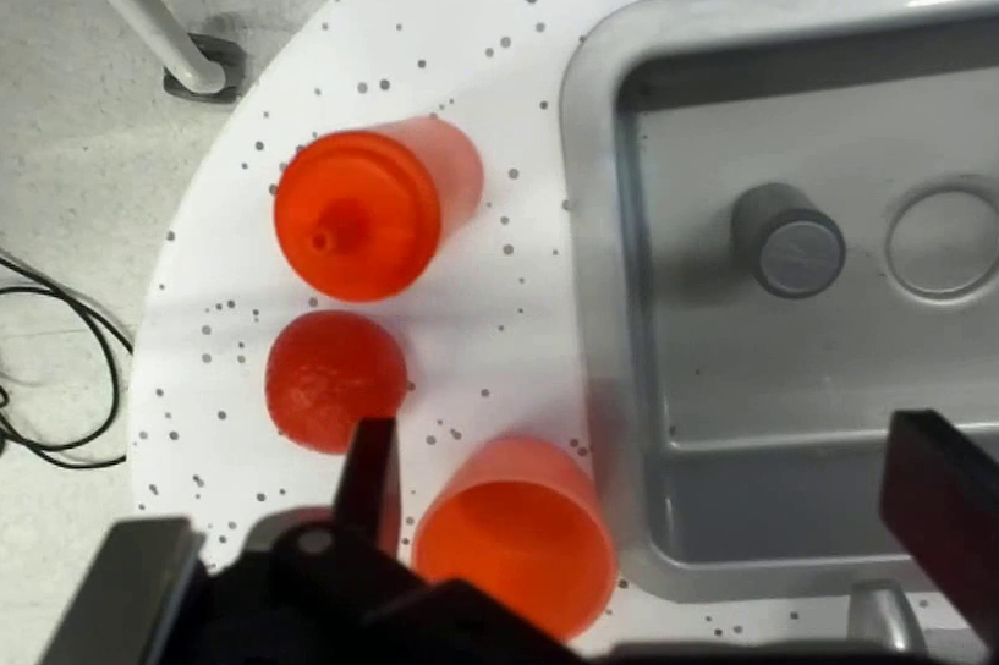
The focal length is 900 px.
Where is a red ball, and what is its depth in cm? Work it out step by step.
Position in the image: (335, 378)
Edge pixels: (272, 421), (389, 334)
Span in pixels = √((389 - 272)² + (421 - 334)²) = 146 px
Actual span ≈ 4.3 cm
Depth = focal length · actual span / span in pixels = 900 · 4.3 / 146 = 26.5 cm
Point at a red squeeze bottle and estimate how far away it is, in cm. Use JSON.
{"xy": [378, 209], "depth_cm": 18.8}
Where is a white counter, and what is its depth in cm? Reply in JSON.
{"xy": [532, 65], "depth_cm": 25.1}
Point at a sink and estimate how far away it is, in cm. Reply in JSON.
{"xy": [593, 270], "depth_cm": 26.6}
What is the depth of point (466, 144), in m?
0.251
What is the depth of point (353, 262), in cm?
19.3
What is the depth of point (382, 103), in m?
0.261
